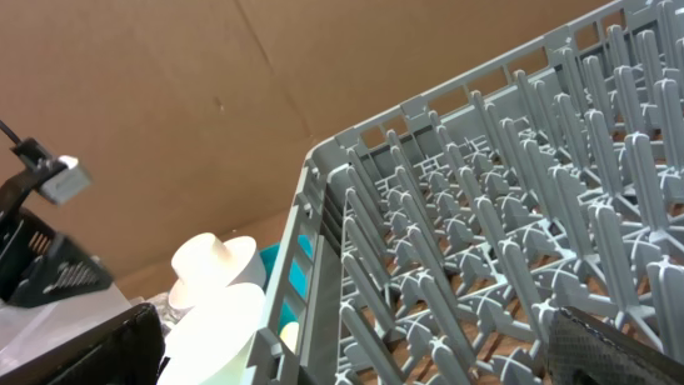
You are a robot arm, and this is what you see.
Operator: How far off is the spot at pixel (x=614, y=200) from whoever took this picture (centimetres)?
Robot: 33.1 centimetres
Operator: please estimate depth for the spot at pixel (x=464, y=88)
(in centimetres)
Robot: 50.2 centimetres
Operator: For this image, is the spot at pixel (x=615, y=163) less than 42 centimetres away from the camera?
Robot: yes
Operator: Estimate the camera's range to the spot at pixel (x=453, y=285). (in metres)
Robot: 0.350 metres
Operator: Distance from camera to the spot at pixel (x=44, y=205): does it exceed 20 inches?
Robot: yes
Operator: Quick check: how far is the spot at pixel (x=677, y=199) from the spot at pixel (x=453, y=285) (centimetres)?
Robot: 18.2 centimetres
